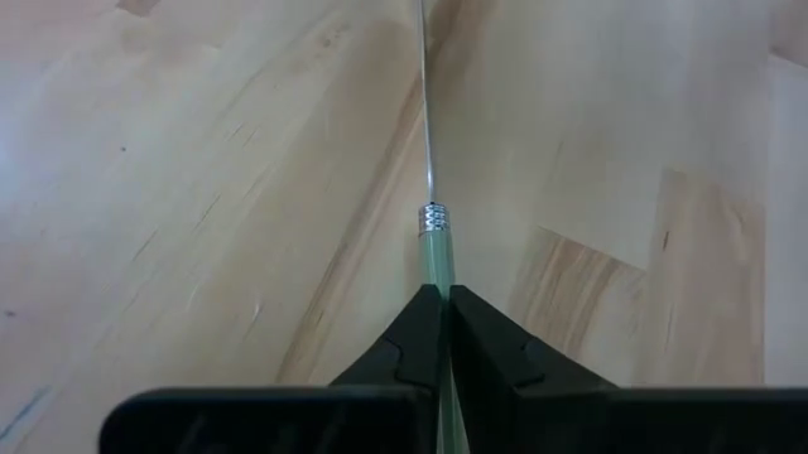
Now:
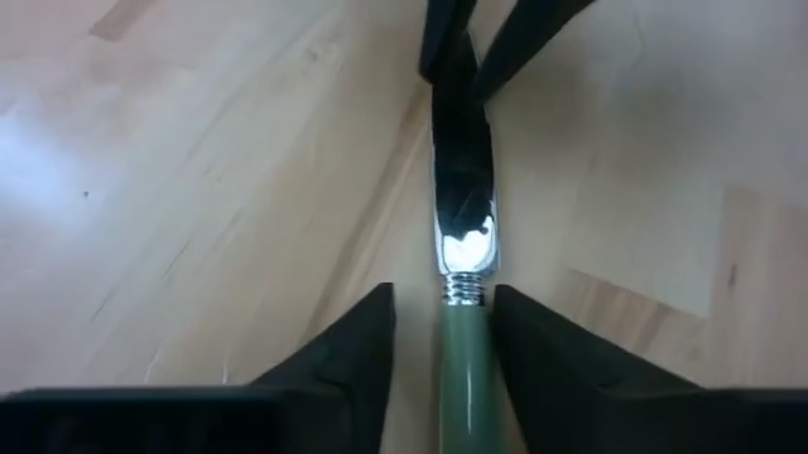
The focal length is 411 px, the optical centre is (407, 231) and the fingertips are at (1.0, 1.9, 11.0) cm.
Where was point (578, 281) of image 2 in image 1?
[549, 239]
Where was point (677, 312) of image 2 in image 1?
[624, 265]
